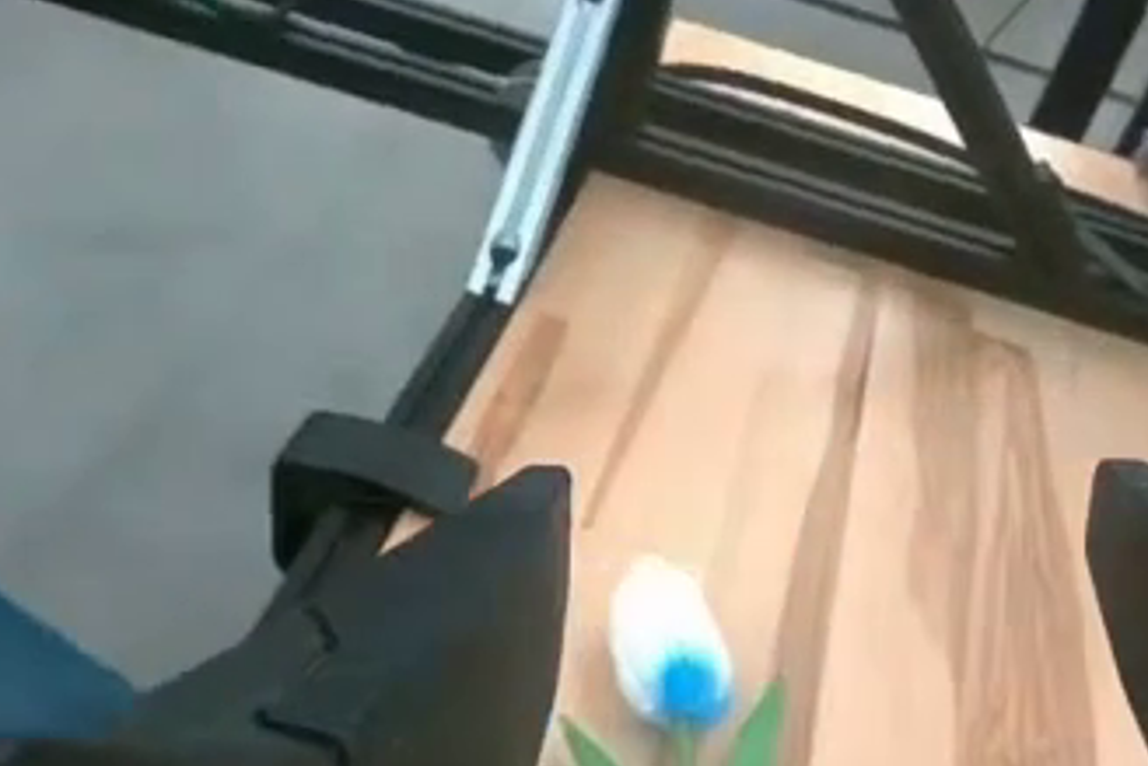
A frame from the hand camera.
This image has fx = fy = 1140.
<question>Along the viewing direction, how far away is the white-and-blue tulip?
[1] 0.694 metres
[2] 0.324 metres</question>
<answer>[2] 0.324 metres</answer>
<question>Width of the white-and-blue tulip please.
[1] 0.032 metres
[2] 0.050 metres
[3] 0.080 metres</question>
<answer>[1] 0.032 metres</answer>
